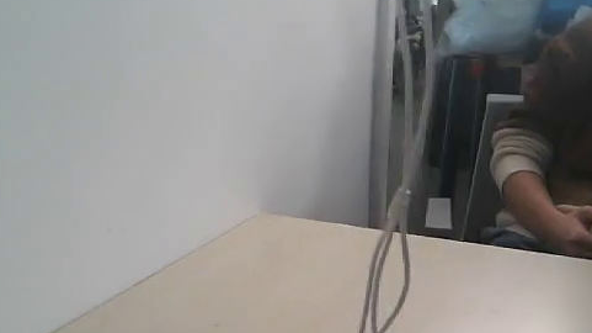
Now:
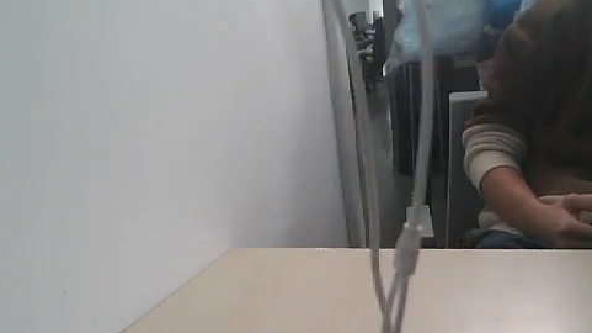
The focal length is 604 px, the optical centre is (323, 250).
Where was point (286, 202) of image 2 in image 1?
[315, 178]
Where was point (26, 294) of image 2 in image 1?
[78, 227]
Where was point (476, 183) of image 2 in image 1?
[499, 184]
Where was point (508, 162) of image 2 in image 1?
[533, 168]
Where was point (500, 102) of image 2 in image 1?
[534, 109]
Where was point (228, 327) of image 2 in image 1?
[249, 284]
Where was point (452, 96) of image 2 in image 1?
[489, 97]
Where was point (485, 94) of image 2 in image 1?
[521, 99]
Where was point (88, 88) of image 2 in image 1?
[153, 48]
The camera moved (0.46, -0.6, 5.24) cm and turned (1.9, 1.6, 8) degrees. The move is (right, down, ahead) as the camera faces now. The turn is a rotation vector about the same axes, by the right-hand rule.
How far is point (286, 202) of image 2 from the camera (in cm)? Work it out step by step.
Match in image 1: (315, 178)
Lens distortion: small
Corrected for the turn = (315, 178) rotated by (-1.9, -1.6, -8) degrees = (290, 201)
Parallax in x = 290 - 286 = 4 px, too small to triangulate
Depth by eye ≈ 103.0 cm
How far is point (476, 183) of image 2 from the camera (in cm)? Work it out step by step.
Match in image 1: (499, 184)
Lens distortion: small
Corrected for the turn = (499, 184) rotated by (-1.9, -1.6, -8) degrees = (471, 182)
Parallax in x = 471 - 476 = -5 px, too small to triangulate
Depth by eye ≈ 105.7 cm
